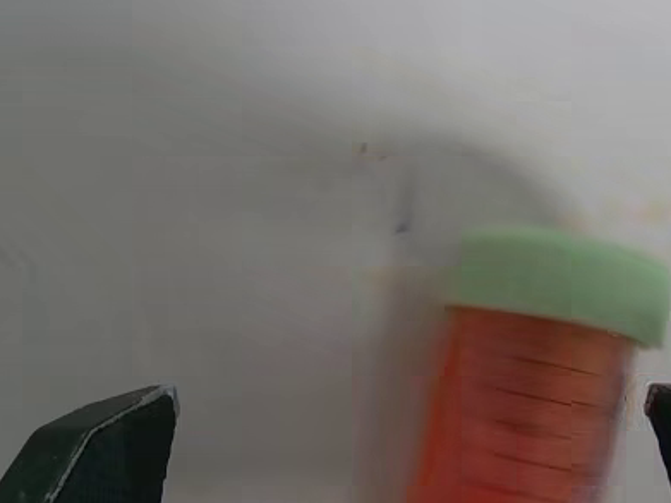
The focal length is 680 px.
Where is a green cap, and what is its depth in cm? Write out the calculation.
Pixel: (541, 272)
Opposite edges: (460, 257), (669, 303)
Apparent size = √((669 − 460)² + (303 − 257)²) = 214 px
Actual size ≈ 3.5 cm
Depth = focal length × actual size ÷ apparent size = 680 × 3.5 ÷ 214 = 11.1 cm
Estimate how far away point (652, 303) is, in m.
0.107
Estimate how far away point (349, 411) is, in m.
0.113
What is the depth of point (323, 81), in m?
0.112
